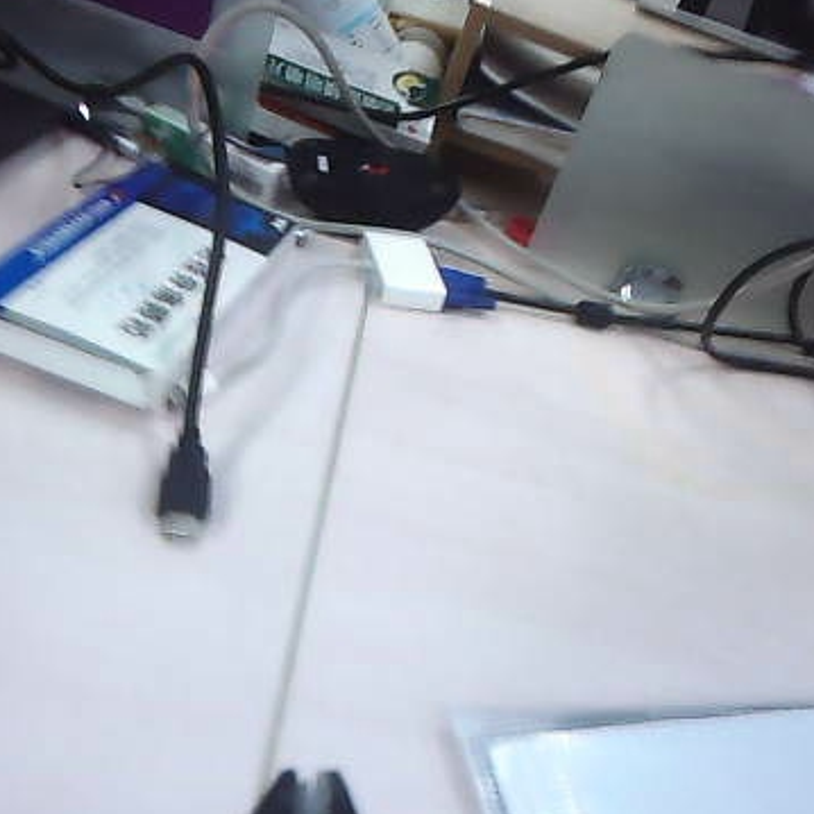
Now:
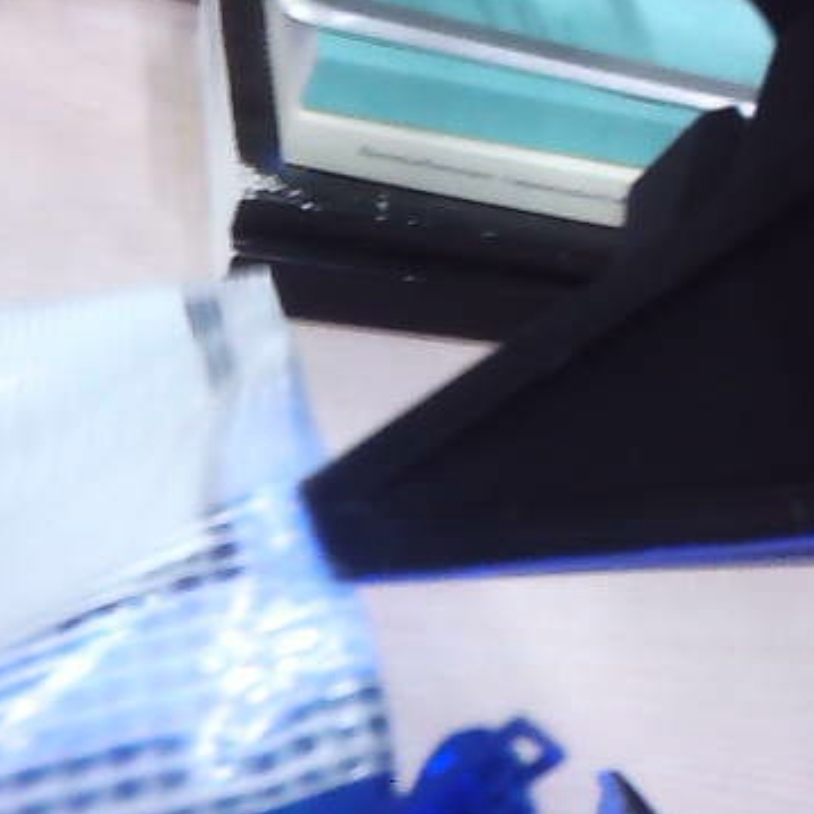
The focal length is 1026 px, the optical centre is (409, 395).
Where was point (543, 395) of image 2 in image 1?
out of view
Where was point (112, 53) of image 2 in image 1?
[807, 429]
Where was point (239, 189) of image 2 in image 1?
out of view
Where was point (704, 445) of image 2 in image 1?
out of view
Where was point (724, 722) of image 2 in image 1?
out of view
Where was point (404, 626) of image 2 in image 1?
out of view
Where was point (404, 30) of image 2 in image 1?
out of view
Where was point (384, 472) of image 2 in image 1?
out of view
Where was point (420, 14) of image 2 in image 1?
out of view
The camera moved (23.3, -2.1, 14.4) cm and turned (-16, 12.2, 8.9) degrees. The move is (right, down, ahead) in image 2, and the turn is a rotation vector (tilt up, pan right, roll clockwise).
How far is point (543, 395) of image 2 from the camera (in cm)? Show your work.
Match in image 1: out of view, so can't triangulate
Depth ≈ 10.2 cm
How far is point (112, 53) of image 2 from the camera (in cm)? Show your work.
Match in image 1: (807, 429)
Lens distortion: small
Without the rotation = (807, 429) rotated by (16, -12.2, -8.9) degrees = (559, 99)
Disparity in x = 559 - 112 = 447 px
Pixels from centre = 559 - 409 = 150 px
Depth = (focal length · move right - pixels from centre · move ahead) / disparity = (1026 · 23.3 - 150 · 14.4) / 447 = (23905.8 - 2160) / 447 = 21745.8 / 447 = 48.6 cm
